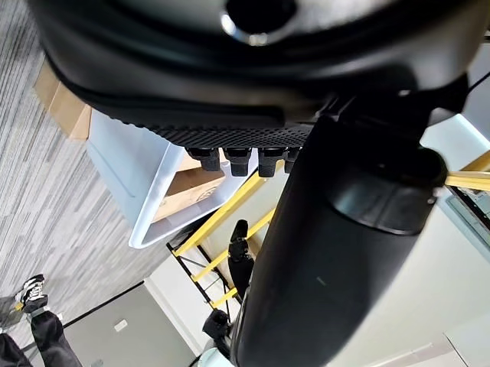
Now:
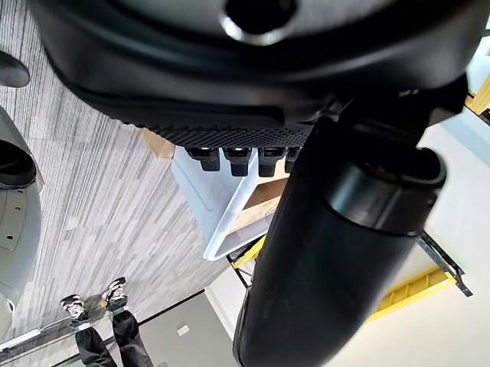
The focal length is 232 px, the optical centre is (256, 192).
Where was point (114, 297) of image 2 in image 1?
[31, 297]
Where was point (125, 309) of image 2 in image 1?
[46, 309]
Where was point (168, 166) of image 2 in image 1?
[86, 148]
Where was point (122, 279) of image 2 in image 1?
[40, 276]
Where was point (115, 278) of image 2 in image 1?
[30, 276]
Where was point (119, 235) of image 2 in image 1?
[29, 228]
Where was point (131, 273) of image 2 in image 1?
[50, 269]
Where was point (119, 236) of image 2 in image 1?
[29, 228]
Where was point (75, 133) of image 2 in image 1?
out of view
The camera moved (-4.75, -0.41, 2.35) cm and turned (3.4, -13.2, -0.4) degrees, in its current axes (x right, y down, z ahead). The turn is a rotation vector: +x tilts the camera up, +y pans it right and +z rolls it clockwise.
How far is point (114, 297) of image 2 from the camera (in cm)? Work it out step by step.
Match in image 1: (31, 297)
Lens distortion: small
With the camera's turn undone = (31, 297) rotated by (-3.4, 13.2, 0.4) degrees = (112, 294)
Parallax in y = 294 − 297 = -3 px, too small to triangulate
Estimated depth ≈ 155.4 cm
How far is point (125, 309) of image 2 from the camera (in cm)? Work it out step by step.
Match in image 1: (46, 309)
Lens distortion: small
With the camera's turn undone = (46, 309) rotated by (-3.4, 13.2, 0.4) degrees = (123, 306)
Parallax in y = 306 − 309 = -3 px, too small to triangulate
Estimated depth ≈ 160.7 cm
